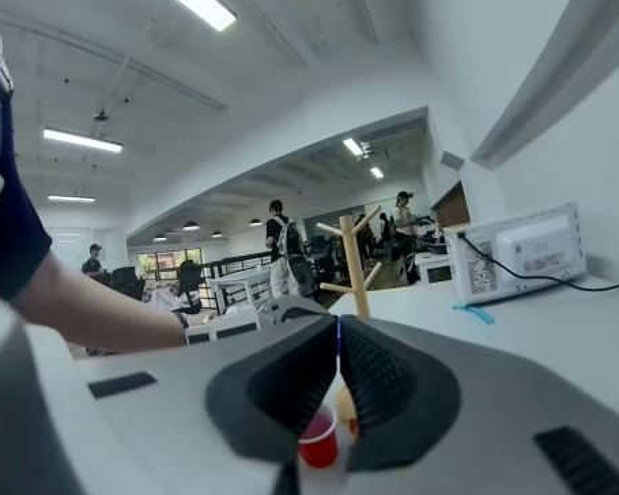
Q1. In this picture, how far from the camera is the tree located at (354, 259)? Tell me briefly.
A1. Approximately 0.32 m.

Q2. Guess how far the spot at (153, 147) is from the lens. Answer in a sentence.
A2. I'd estimate 3.62 m.

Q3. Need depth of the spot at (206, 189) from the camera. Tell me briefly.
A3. Around 3.09 m.

